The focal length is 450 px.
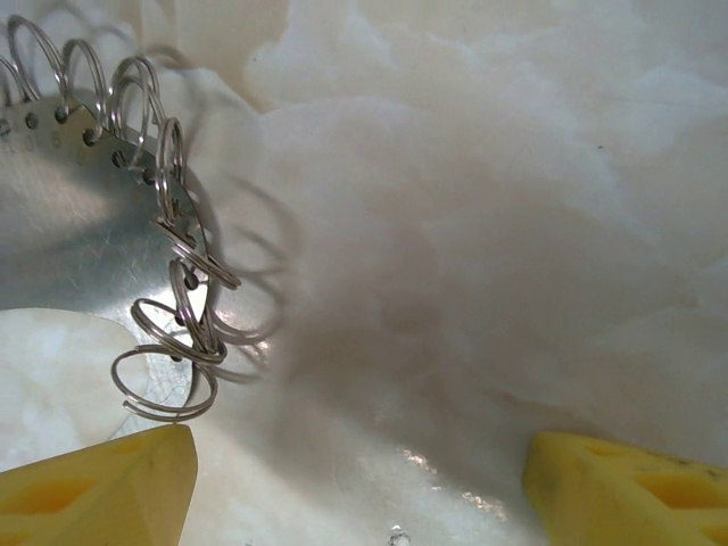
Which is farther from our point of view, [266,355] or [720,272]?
[266,355]

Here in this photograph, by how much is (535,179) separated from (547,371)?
0.125ft

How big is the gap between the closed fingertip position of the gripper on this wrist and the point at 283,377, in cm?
2.6

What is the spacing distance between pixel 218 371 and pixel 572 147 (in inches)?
3.66

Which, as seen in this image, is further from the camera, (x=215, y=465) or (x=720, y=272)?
(x=215, y=465)

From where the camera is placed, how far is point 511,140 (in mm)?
86

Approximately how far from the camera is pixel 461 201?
9.0cm

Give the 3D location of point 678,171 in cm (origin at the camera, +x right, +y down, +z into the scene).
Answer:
(5.6, -1.9, 7.9)

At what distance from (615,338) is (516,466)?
0.110 feet

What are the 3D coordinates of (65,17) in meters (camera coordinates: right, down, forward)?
(-0.074, -0.065, 0.110)

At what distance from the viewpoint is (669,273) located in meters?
0.081

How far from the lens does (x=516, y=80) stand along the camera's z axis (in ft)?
0.276

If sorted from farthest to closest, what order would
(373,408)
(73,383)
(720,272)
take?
(73,383) > (373,408) > (720,272)

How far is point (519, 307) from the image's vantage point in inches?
3.51

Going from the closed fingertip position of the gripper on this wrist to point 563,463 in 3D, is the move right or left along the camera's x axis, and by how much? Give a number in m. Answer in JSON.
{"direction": "right", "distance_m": 0.036}

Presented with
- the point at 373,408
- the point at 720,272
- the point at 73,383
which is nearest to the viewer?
the point at 720,272

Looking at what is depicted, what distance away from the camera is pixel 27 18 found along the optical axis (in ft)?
0.371

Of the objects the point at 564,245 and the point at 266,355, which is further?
the point at 266,355

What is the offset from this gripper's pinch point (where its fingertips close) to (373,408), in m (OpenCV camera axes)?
(0.001, -0.006, 0.007)

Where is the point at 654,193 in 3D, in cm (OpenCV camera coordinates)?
(5.3, -1.5, 8.0)

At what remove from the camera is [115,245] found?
0.373 feet

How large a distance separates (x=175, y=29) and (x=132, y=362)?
0.083 metres

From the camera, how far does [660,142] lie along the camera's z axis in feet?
0.260

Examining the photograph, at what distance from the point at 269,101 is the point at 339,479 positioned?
0.088 metres

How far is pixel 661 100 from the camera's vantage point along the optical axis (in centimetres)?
7.8

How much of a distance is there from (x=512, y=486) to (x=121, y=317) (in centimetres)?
10.3

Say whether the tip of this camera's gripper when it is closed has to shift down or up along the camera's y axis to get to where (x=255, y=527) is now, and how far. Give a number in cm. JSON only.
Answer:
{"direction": "down", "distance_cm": 2.8}
